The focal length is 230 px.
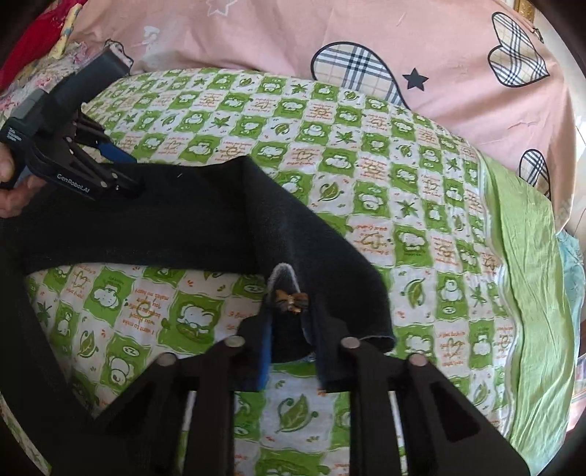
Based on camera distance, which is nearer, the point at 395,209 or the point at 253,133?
the point at 395,209

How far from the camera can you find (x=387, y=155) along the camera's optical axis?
24.7 cm

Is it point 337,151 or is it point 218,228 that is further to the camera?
point 337,151

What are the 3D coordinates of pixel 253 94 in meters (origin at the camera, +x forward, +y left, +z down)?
(0.280, 0.055, -0.217)

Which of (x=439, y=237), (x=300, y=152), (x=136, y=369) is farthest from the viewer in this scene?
(x=300, y=152)

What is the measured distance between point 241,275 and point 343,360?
0.108 m

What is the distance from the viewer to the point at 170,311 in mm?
141

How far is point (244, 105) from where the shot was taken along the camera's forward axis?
272mm

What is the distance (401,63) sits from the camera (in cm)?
25.4

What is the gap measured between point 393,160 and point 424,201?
64 millimetres

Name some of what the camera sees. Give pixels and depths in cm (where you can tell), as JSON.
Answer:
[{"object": "pants", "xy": [183, 220], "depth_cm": 17.5}, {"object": "plain green sheet", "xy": [531, 256]}, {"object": "pink duvet", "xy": [366, 44]}, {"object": "small brown bow", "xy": [292, 300], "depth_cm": 11.4}, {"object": "quilt", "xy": [403, 183], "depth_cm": 23.0}]

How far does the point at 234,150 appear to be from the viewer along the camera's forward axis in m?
0.243

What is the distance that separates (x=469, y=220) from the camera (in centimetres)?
21.9

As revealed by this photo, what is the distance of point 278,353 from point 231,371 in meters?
0.052

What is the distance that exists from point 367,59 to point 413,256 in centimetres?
32.6

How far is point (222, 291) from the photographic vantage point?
155mm

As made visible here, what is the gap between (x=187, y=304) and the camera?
0.476 ft

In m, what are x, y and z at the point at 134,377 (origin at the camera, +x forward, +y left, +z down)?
(0.103, 0.105, 0.092)
